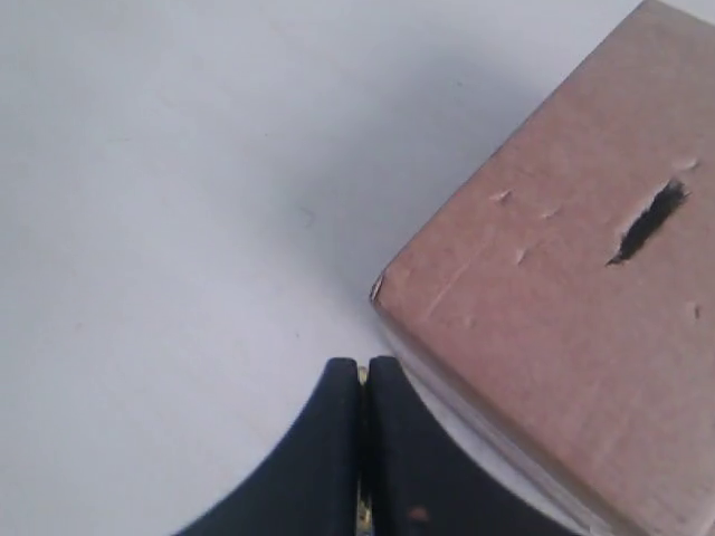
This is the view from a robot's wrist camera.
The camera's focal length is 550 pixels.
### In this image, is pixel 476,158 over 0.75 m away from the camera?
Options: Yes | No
No

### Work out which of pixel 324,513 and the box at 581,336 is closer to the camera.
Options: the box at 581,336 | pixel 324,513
pixel 324,513

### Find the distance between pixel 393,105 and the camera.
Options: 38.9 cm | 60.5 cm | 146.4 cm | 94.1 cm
38.9 cm

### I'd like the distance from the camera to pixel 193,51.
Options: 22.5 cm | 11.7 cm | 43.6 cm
43.6 cm

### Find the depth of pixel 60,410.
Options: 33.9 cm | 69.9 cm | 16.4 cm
33.9 cm

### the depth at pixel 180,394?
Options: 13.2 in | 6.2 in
13.2 in

